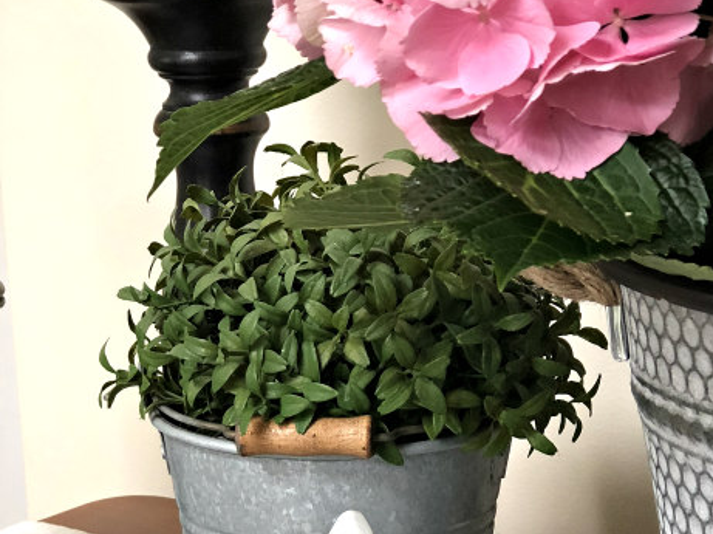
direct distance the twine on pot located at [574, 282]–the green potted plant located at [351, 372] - 0.101 m
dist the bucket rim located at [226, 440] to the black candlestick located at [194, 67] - 0.190 m
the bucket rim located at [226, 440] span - 0.122 m
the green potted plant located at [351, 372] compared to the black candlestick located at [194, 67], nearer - the green potted plant
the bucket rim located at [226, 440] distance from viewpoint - 0.865 m
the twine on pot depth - 0.780 m
